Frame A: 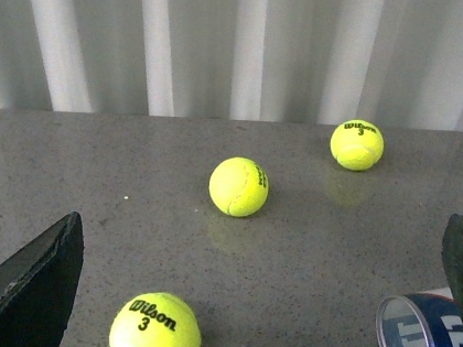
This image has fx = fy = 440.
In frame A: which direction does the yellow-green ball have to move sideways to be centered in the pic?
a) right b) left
a

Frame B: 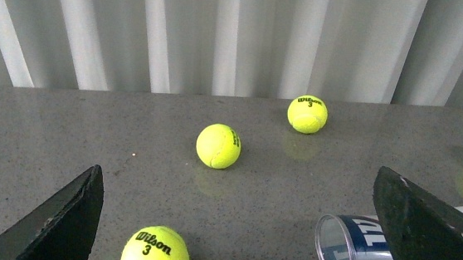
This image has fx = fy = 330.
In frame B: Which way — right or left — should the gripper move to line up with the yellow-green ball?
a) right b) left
b

